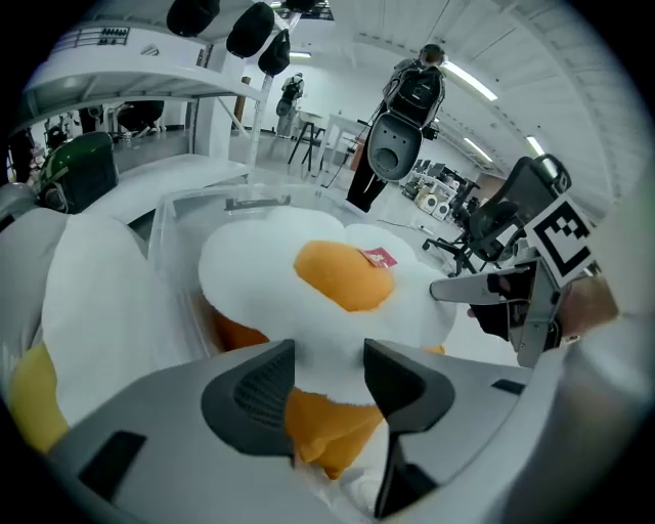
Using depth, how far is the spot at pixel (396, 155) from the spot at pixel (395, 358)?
1138mm

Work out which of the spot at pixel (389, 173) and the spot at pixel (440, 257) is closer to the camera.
The spot at pixel (389, 173)

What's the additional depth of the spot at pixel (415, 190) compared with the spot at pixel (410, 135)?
2503mm

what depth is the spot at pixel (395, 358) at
77mm

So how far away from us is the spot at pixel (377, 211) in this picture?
1499mm

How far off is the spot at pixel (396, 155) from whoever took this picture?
831mm

